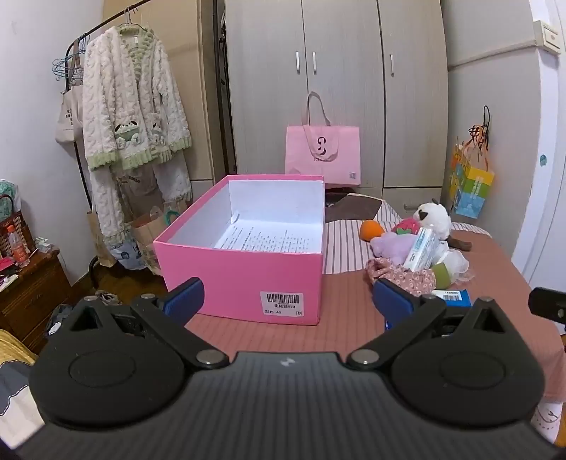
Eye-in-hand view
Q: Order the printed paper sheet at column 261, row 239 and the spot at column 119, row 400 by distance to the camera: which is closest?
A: The spot at column 119, row 400
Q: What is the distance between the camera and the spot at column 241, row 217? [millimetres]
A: 574 mm
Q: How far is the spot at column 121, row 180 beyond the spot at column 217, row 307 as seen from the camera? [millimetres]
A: 1051 mm
